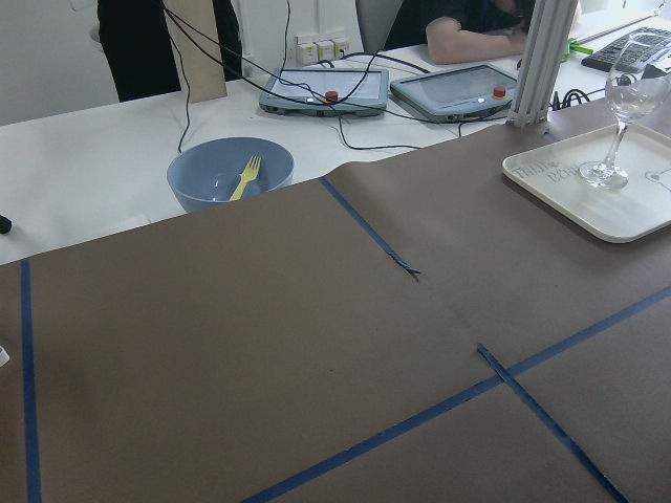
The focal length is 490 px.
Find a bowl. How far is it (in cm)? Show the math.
Position in the image: (203, 175)
Opposite edges: (170, 185), (289, 153)
Apparent size = √((289 - 170)² + (185 - 153)²) = 123 px
Physical size ≈ 19.5 cm
Depth = focal length · physical size / apparent size = 490 · 19.5 / 123 = 77.7 cm
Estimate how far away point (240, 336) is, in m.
0.496
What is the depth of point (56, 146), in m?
1.015
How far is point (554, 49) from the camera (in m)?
0.760
